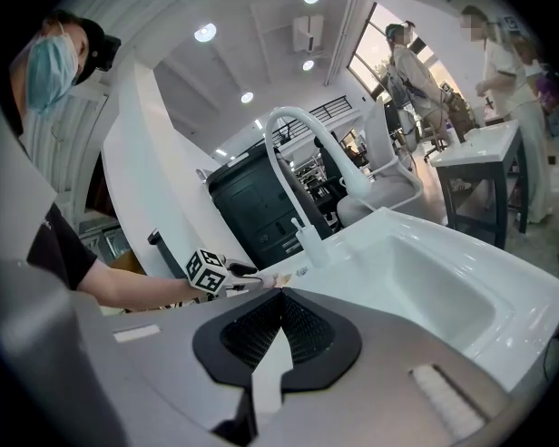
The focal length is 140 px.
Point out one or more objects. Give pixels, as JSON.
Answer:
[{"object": "white ceramic sink", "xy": [446, 267]}]

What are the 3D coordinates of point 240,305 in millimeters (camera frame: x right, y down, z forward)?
(-24, 50, 76)

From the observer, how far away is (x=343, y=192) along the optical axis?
44.25 inches

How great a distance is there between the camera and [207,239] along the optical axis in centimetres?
54.9

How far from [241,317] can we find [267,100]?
6.639m

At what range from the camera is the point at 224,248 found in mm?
622

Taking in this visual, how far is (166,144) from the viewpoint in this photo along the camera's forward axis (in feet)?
1.744

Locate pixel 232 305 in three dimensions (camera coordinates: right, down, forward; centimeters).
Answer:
(-2.9, 5.1, 7.6)

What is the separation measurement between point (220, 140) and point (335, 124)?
4.779m

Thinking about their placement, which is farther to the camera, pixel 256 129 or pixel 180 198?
pixel 256 129

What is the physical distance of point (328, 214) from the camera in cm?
137.8

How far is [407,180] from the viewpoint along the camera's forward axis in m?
0.529

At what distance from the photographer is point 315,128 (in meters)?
0.140

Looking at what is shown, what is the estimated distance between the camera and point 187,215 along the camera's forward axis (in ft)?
1.673

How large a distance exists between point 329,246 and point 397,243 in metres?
0.186

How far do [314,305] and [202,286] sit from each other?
0.282 m

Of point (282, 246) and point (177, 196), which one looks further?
point (282, 246)

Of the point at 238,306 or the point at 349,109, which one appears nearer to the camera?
the point at 238,306
